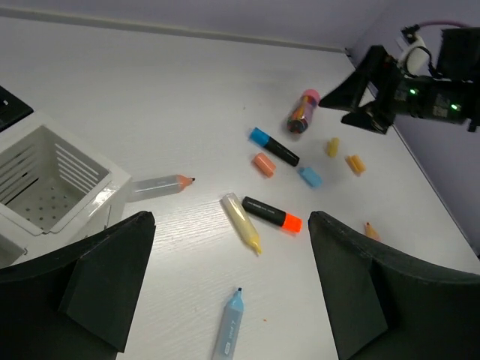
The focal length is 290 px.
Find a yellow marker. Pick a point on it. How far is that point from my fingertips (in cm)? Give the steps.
Where the fingertips would meet: pixel (230, 216), depth ~ 14.9 cm
Yellow marker: pixel (232, 205), depth ~ 45.1 cm
Forward = object depth - fingertip depth = 45.1 - 14.9 = 30.2 cm
Right of the fingertips ~ -0.8 cm
Down from the fingertips ~ 1.7 cm
Straight-line distance = sqrt(forward**2 + right**2 + down**2) = sqrt(30.2**2 + (-0.8)**2 + 1.7**2) = 30.3 cm
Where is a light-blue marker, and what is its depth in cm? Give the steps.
Position in the image: (234, 307)
Edges: (221, 322), (239, 326)
Size in pixels = sqrt((239 - 221)**2 + (326 - 322)**2) = 18 px
Real size ~ 2.4 cm
Depth = focal length * real size / size in pixels = 290 * 2.4 / 18 = 38.7 cm
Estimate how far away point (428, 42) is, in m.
0.75
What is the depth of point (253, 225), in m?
0.46
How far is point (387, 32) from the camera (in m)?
0.83
